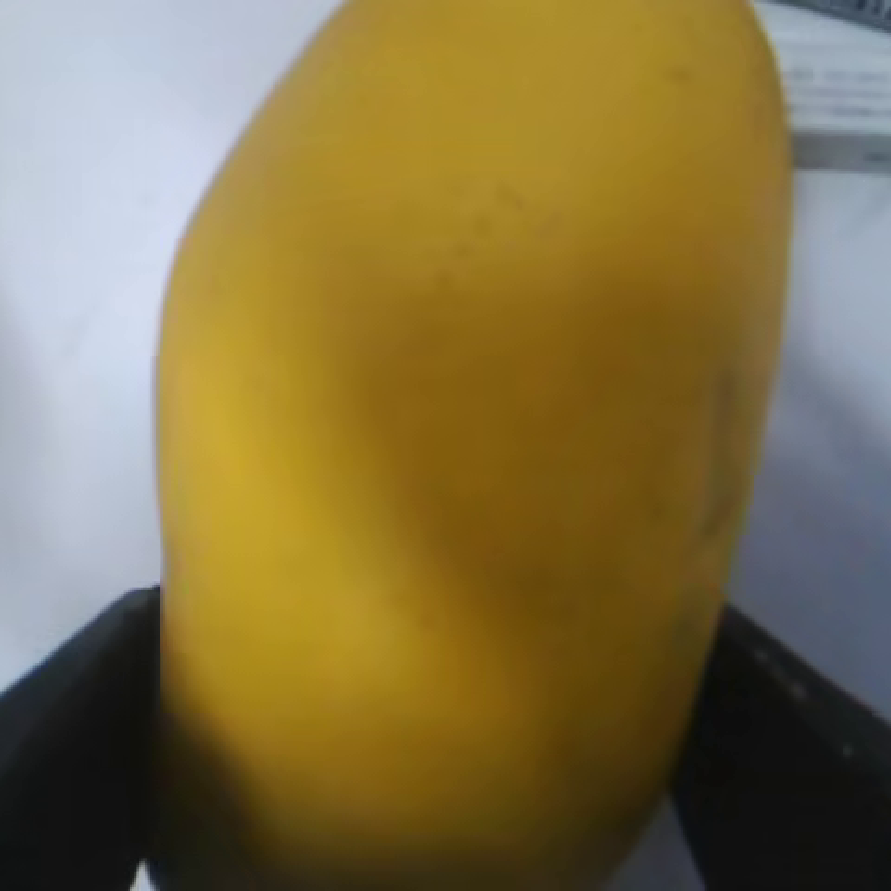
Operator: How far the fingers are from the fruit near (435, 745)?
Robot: 0.047 meters
